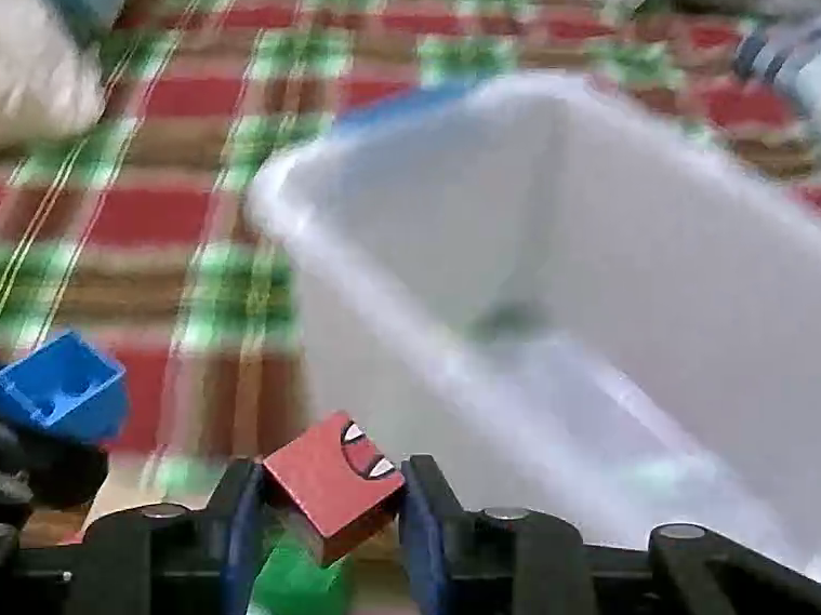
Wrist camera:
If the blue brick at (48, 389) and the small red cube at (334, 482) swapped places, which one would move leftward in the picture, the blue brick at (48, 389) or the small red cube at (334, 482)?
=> The small red cube
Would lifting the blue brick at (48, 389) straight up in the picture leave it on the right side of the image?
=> No
